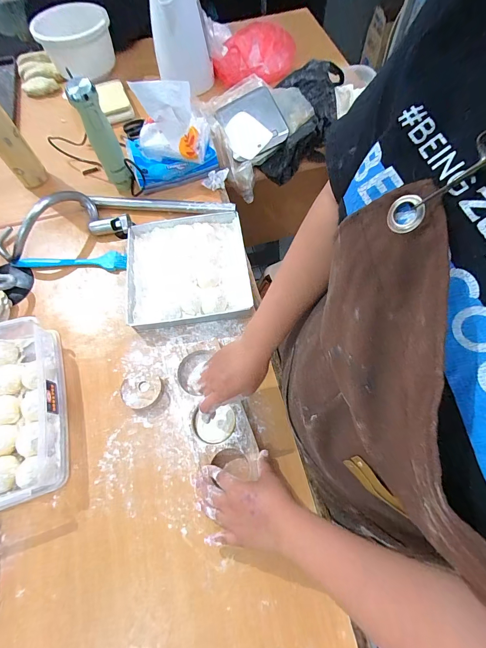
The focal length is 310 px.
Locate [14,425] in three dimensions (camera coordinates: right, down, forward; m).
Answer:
(-0.366, 0.162, 0.502)

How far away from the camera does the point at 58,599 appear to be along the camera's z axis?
426mm

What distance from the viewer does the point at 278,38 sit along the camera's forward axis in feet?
2.786

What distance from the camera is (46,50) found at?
857 mm

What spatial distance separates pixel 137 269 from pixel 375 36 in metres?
2.052

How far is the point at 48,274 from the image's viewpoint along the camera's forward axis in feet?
2.091

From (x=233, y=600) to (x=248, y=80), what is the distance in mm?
1044

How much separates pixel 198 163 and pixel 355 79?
49.2 cm

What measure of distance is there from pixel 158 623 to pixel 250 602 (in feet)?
0.402

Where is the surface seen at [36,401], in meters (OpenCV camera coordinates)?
(-0.336, 0.127, 0.510)

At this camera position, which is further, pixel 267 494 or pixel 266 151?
pixel 266 151

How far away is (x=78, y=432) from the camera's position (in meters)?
0.512

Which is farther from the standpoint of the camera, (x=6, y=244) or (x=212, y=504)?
(x=6, y=244)

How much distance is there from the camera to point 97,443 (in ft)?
1.652

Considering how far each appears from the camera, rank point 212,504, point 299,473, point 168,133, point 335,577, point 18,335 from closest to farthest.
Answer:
point 335,577 < point 212,504 < point 299,473 < point 18,335 < point 168,133

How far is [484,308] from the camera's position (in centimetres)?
15.6

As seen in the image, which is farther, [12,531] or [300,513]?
[12,531]

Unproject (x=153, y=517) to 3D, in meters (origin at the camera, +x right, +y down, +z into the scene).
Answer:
(-0.130, 0.282, 0.456)

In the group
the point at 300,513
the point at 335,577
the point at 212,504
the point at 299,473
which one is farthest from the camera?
the point at 299,473

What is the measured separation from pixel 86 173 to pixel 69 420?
22.53 inches

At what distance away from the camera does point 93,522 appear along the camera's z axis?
456 mm

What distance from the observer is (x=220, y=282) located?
0.602m

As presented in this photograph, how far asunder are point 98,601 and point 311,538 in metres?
0.320
